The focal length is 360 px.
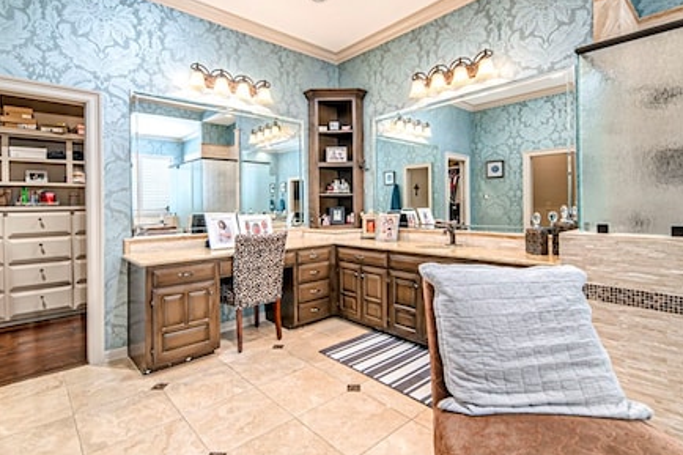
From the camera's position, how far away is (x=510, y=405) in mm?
1250

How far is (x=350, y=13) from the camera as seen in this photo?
3.39m

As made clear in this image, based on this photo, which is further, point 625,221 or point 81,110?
point 81,110

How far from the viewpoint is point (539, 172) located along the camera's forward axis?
277cm

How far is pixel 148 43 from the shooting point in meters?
2.98

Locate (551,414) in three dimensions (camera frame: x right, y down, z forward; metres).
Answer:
(0.70, 0.62, 1.23)

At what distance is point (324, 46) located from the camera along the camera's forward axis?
408 cm

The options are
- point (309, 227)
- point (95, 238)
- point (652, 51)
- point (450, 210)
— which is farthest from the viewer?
point (309, 227)

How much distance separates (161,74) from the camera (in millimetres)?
3067

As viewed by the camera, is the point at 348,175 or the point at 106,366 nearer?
the point at 106,366

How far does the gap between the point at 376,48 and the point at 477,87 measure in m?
1.39

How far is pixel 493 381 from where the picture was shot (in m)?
1.29

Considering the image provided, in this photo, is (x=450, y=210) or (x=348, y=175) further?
(x=348, y=175)

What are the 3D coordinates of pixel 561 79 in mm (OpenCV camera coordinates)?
(1600, -1085, 2612)

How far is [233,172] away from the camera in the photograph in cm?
359

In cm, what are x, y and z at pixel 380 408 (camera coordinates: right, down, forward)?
(23, 107, 220)

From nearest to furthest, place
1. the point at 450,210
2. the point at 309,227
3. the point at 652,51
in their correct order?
the point at 652,51, the point at 450,210, the point at 309,227

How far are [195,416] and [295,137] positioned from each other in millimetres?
2875

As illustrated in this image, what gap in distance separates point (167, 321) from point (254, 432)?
113 cm

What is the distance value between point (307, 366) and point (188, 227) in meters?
1.64

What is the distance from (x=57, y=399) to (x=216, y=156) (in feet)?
7.23

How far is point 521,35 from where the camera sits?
2768 millimetres

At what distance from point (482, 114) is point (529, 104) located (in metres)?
0.38
